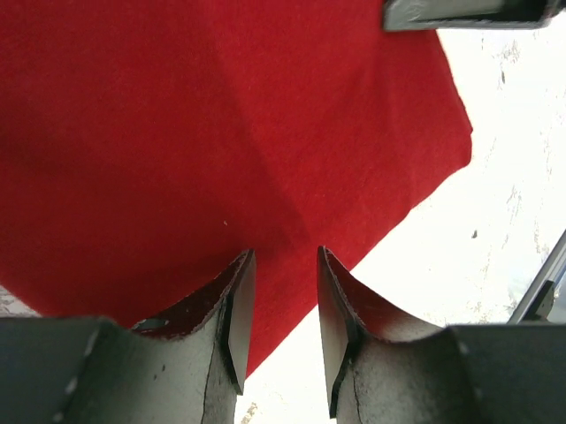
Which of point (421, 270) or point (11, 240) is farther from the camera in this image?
point (421, 270)

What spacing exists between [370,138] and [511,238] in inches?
13.12

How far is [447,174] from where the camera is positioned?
0.893 feet

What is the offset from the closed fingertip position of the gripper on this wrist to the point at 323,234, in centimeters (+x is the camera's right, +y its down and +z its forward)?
(2.1, -0.7, 4.5)

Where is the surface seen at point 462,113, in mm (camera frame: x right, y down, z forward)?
(132, -75, 259)

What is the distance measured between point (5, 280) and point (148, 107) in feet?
0.250

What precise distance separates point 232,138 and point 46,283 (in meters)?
0.089

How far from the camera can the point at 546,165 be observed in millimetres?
451

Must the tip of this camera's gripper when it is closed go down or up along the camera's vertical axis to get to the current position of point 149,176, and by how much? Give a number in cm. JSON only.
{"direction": "up", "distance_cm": 3.3}

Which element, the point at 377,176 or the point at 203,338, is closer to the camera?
the point at 203,338

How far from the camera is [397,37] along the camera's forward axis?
197 millimetres

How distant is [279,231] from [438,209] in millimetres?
179

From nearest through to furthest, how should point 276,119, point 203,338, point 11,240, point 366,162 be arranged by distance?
point 203,338, point 11,240, point 276,119, point 366,162

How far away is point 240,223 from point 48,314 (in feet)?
0.269

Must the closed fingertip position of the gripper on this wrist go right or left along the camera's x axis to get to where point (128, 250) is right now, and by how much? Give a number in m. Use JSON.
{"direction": "left", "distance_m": 0.060}

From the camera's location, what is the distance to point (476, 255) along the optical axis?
0.370 meters

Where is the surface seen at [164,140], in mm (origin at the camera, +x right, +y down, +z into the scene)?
(-48, -28, 133)

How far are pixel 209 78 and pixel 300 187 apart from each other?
0.224ft

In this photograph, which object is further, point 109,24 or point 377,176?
point 377,176

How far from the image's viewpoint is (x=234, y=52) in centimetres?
14.1

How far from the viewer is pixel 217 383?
72 millimetres

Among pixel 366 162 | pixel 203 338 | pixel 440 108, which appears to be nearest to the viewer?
pixel 203 338

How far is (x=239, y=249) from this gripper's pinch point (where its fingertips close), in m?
0.027

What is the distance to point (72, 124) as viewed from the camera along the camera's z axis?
114 millimetres

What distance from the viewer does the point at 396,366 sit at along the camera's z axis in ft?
0.157

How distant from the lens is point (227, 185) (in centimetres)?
15.3

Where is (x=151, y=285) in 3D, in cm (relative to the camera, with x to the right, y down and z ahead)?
(-5.7, 3.0, 14.4)
